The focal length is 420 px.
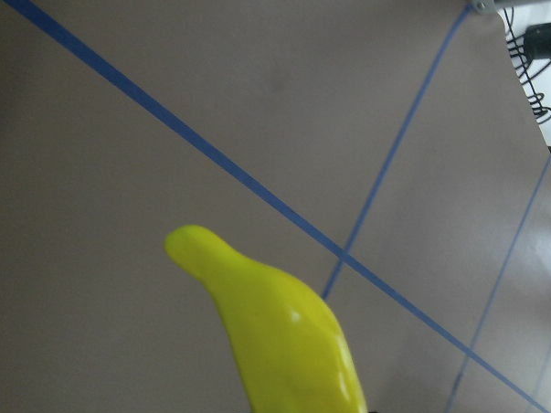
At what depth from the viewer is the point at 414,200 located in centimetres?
53.9

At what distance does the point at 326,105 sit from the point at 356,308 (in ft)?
0.797

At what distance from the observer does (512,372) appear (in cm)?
85.1

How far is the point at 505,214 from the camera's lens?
0.705 m

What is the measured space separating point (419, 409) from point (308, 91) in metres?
0.519

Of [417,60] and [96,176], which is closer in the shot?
[96,176]

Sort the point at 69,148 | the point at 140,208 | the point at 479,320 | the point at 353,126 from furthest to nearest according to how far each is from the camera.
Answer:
the point at 479,320
the point at 353,126
the point at 140,208
the point at 69,148

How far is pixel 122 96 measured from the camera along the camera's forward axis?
0.982 ft

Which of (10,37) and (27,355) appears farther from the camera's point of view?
(27,355)

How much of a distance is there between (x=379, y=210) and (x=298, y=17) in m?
0.235

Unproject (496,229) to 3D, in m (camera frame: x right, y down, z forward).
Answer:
(0.364, 0.038, 0.697)

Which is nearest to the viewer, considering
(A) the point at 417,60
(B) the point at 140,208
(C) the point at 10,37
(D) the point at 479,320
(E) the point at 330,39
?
(C) the point at 10,37

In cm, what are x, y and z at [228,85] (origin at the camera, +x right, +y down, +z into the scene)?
(-3.8, -9.9, 34.8)

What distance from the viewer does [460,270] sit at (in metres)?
0.646

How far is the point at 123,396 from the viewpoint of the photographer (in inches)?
13.43

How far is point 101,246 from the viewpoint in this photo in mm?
309

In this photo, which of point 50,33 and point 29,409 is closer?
point 50,33

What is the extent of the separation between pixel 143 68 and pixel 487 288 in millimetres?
655

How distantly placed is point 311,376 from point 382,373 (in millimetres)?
491

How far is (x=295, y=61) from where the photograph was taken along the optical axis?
385mm

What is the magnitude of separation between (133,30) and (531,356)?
99.4 centimetres

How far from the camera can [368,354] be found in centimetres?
53.7

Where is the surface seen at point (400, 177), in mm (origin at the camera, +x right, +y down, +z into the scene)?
(151, -35, 513)
